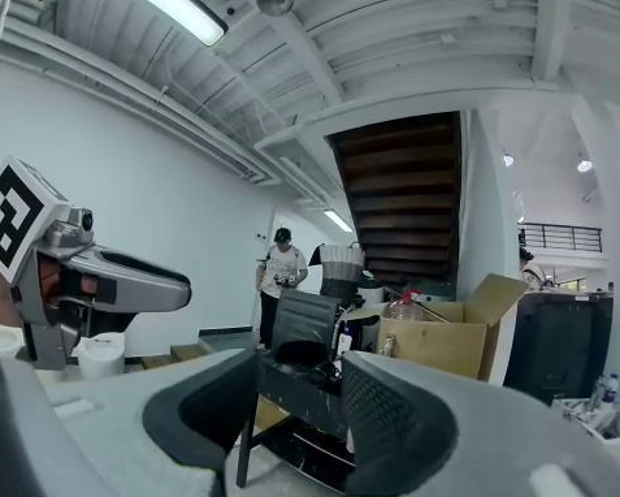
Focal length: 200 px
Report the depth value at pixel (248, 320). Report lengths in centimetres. 283.3 cm
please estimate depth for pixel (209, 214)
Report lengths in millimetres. 2293 mm
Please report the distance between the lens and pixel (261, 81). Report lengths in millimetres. 1486 mm
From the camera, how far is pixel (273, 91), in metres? 1.604 m
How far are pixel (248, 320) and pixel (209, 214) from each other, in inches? 66.1 in
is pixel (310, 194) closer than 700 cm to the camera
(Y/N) Y
